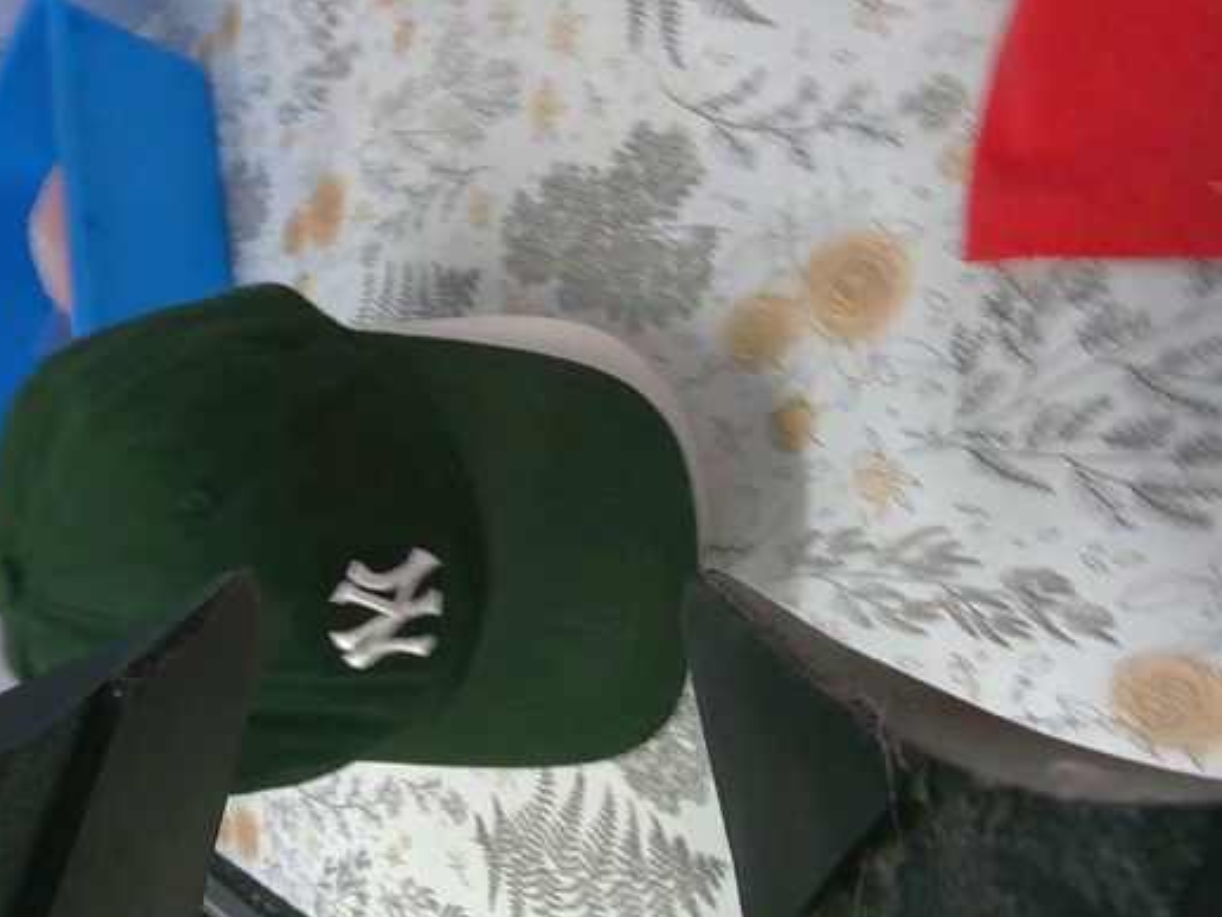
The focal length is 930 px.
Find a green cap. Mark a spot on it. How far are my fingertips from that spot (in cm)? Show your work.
Where the fingertips would meet: pixel (472, 577), depth: about 14.9 cm
Green cap: pixel (460, 520), depth: about 29.5 cm
Forward = object depth - fingertip depth = 29.5 - 14.9 = 14.6 cm
Right of the fingertips: about -0.5 cm
Down from the fingertips: about 0.0 cm
Distance = sqrt(forward^2 + right^2 + down^2) = sqrt(14.6^2 + (-0.5)^2 + 0.0^2) = 14.6 cm
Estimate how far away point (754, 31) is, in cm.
35.8
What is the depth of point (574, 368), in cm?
31.6
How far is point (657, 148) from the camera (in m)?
0.39
